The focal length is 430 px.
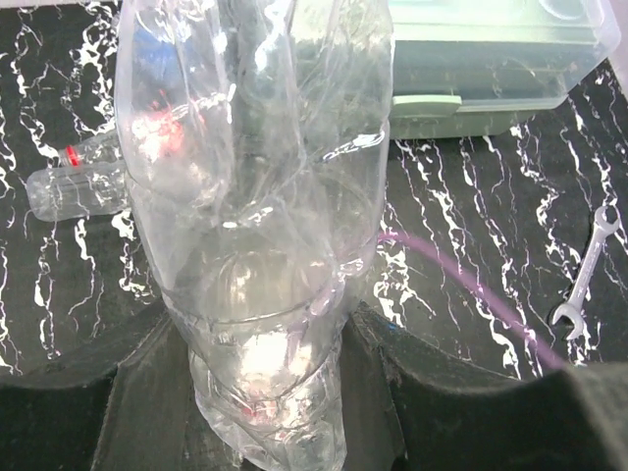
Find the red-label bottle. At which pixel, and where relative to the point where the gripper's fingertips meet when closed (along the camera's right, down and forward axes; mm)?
(73,182), offset (-264, -82, 321)

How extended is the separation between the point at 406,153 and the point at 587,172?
0.305 metres

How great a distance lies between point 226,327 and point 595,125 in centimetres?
84.0

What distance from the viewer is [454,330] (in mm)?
589

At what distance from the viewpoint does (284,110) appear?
80 mm

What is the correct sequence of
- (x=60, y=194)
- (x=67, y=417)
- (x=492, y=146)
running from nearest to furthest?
1. (x=67, y=417)
2. (x=60, y=194)
3. (x=492, y=146)

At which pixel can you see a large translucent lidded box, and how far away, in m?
(492, 59), 0.486 m

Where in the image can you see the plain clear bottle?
[256, 195]

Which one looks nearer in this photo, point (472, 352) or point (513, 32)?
point (513, 32)

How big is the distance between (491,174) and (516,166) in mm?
49

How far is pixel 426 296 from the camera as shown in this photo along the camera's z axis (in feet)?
1.942

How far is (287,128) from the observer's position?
0.082m

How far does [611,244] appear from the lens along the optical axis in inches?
27.06

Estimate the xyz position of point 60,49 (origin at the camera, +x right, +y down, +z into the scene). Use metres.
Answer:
(-0.356, -0.262, 0.560)

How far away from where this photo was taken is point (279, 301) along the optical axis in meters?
0.089

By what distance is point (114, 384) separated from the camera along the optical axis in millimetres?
63

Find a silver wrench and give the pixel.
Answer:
[584,270]

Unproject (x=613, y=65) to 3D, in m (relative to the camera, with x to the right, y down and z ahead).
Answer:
(0.523, -0.298, 0.796)

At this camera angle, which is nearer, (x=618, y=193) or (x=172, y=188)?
(x=172, y=188)

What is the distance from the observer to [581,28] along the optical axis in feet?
1.608

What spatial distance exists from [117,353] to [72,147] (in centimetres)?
50.1
